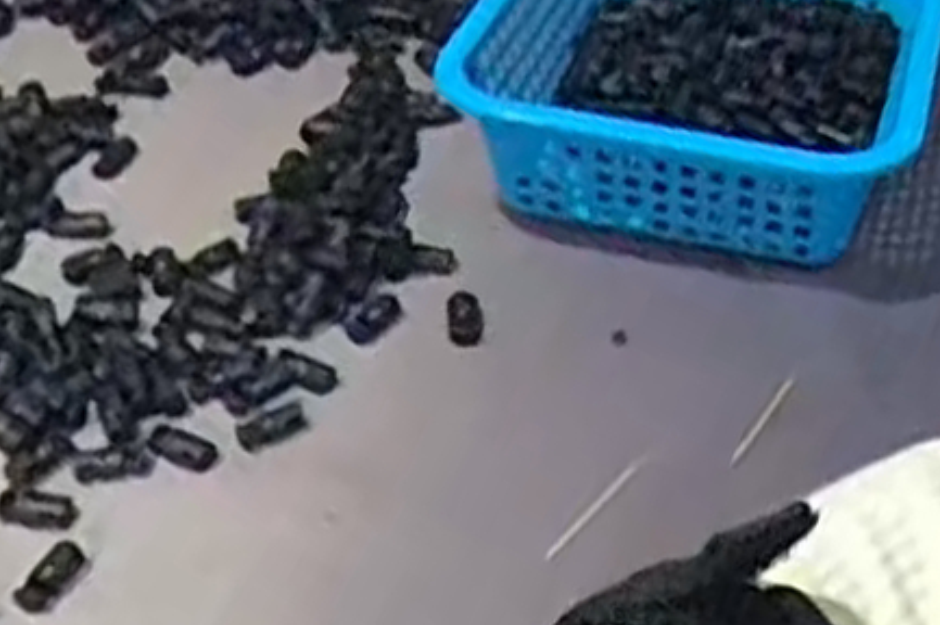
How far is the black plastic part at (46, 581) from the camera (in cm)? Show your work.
Endpoints: (80, 546), (21, 608)
Physical span ≈ 3.0 cm
Span in the image = sqrt((80 - 21)^2 + (608 - 546)^2) = 86 px
Focal length ≈ 1540 px
Depth = focal length * physical span / span in the image = 1540 * 3.0 / 86 = 53.7 cm
